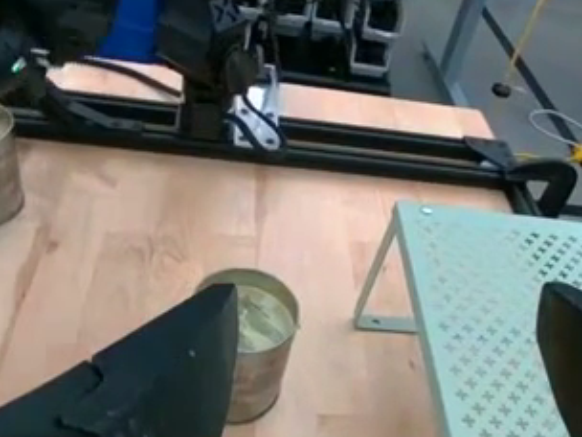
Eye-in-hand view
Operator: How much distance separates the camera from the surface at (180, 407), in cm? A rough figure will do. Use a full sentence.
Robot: The distance from the camera to the surface at (180, 407) comes out to 8 cm.
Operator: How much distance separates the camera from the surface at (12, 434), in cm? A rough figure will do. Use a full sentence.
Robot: The distance from the camera to the surface at (12, 434) comes out to 6 cm.
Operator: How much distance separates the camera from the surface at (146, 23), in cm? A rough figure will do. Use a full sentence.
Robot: The distance from the camera to the surface at (146, 23) comes out to 213 cm.
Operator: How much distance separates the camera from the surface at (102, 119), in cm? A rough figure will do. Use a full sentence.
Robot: The distance from the camera to the surface at (102, 119) comes out to 66 cm.
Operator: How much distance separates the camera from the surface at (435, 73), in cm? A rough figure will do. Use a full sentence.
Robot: The distance from the camera to the surface at (435, 73) comes out to 272 cm.
